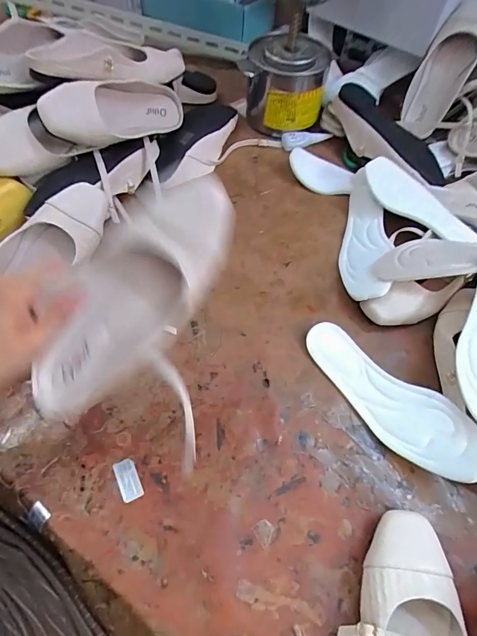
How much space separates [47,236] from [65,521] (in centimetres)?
30.8

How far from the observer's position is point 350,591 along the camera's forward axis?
0.343 meters

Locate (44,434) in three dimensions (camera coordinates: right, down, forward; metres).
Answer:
(-0.209, 0.125, 0.405)

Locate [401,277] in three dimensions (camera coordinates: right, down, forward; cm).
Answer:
(19.7, -4.9, 45.6)

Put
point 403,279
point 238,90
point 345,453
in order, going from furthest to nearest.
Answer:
point 238,90 → point 403,279 → point 345,453

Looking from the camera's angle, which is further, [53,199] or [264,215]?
[264,215]

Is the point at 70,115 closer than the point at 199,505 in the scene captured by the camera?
No

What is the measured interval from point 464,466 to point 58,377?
381 millimetres

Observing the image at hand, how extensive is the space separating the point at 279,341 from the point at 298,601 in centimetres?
26.1

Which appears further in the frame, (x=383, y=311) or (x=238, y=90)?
(x=238, y=90)

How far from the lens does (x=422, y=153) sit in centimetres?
65.7

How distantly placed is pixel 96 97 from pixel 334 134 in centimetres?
38.8

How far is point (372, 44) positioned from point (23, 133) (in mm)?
670

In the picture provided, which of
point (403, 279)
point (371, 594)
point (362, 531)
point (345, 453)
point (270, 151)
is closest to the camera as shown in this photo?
point (371, 594)

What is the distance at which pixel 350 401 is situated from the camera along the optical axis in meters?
0.434

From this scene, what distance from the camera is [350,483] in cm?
38.9

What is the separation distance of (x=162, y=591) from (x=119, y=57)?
0.662 metres

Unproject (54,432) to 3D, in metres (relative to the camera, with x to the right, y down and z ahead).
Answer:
(-0.200, 0.124, 0.407)

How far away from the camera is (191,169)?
64.5 cm

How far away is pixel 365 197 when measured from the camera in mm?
577

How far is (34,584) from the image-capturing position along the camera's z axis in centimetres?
35.0

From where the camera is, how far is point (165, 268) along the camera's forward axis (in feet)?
0.968

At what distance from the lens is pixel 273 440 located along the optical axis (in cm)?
40.7
